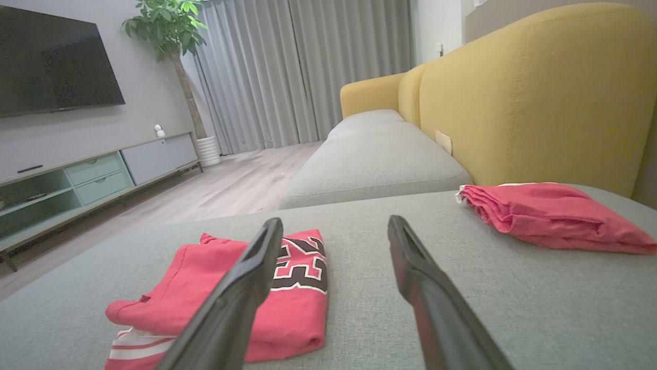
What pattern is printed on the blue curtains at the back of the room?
The curtains are plain grey.
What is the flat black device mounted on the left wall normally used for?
It is normally used for watching television programmes and films.
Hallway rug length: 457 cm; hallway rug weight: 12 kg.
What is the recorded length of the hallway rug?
457 cm
which is deeper point (226, 129) or point (612, 16)
Answer in JSON.
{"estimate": "point (226, 129)"}
What is the depth value of the garment @ (288, 289) in feet? Answer in JSON.
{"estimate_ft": 0.8}
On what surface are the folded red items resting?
They are resting on the grey fabric seat of a sofa.
